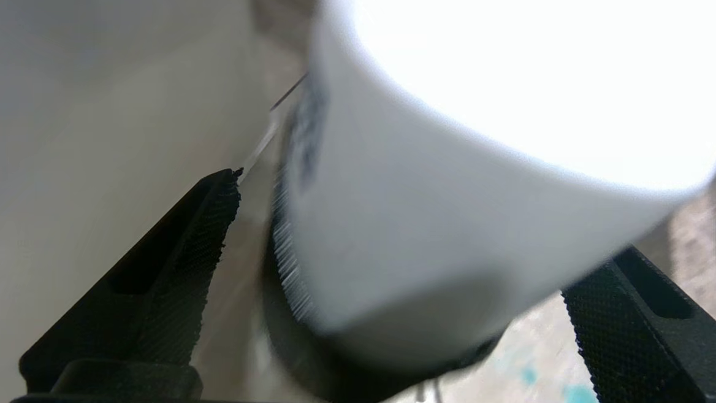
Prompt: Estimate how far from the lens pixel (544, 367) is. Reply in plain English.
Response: The depth of pixel (544, 367) is 281 mm.

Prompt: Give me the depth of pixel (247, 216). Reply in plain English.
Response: The estimated depth of pixel (247, 216) from the camera is 294 mm.

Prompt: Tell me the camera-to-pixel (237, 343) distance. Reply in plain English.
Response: In camera coordinates, pixel (237, 343) has a depth of 238 mm.

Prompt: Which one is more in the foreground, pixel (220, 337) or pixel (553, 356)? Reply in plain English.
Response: Checking pixel (220, 337) against pixel (553, 356), the one with less depth is pixel (220, 337).

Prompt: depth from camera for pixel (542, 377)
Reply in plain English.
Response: In this image, the depth of pixel (542, 377) is roughly 276 mm.

